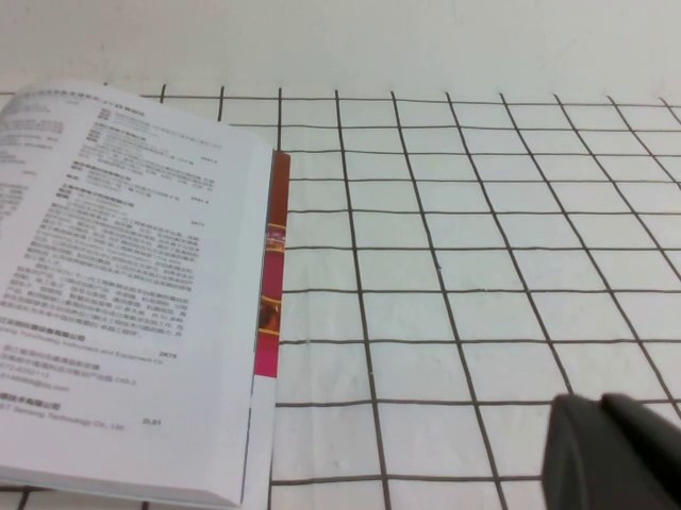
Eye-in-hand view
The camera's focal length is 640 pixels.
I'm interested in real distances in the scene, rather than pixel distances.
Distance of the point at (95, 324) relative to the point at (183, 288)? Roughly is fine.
Around 5 cm.
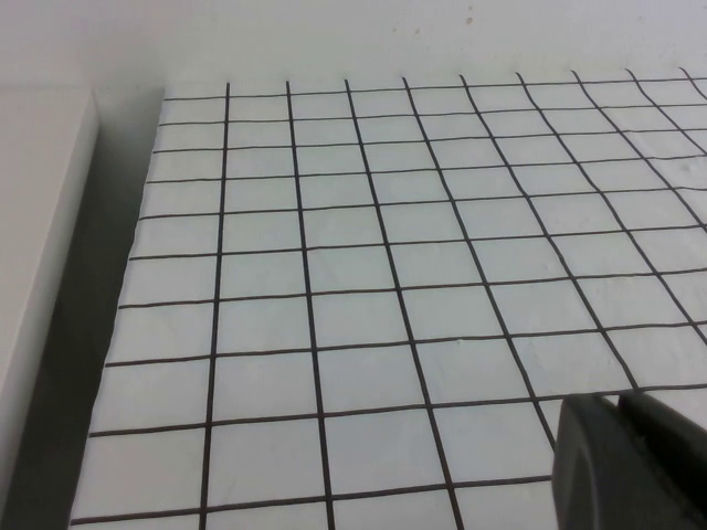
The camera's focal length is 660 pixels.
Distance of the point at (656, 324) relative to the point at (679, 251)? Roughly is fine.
Around 7 cm.
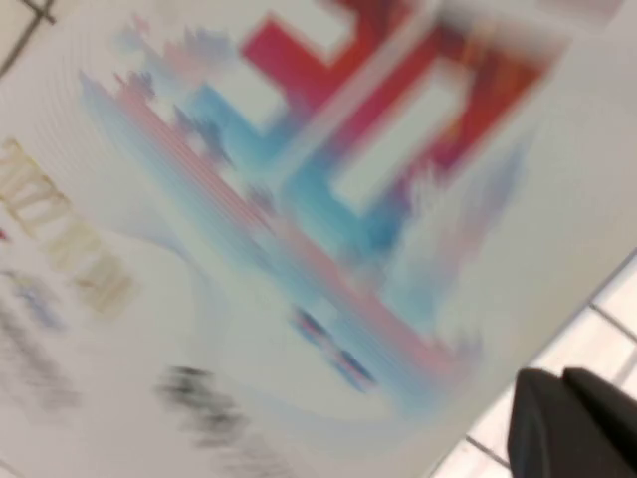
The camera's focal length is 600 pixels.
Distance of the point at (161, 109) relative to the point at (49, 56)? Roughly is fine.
Around 5 cm.
